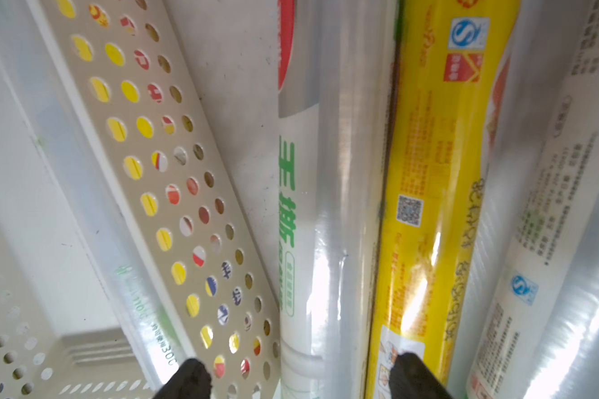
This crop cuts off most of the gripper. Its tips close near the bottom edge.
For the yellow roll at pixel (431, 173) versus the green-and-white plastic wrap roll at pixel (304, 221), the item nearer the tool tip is the green-and-white plastic wrap roll.
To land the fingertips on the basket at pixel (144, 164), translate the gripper 2.6 inches to the left, 1.7 inches up and 2.5 inches forward.
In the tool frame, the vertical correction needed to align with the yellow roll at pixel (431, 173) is 1.8 inches up.
